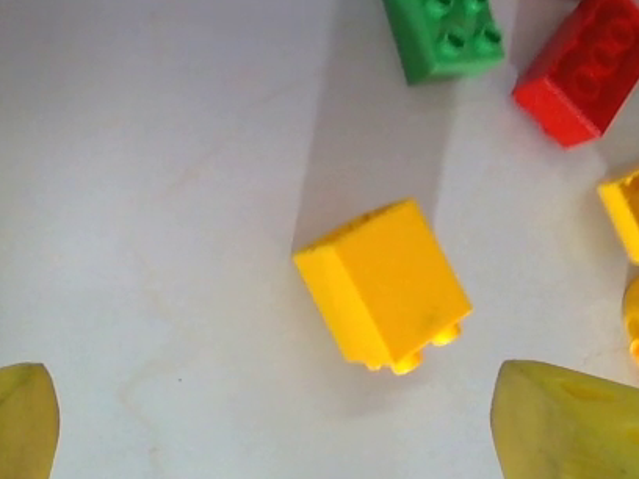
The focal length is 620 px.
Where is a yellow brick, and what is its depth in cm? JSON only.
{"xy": [384, 285], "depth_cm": 17.2}
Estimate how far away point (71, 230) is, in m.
0.180
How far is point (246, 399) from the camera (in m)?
0.184
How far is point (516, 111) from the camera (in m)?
0.243
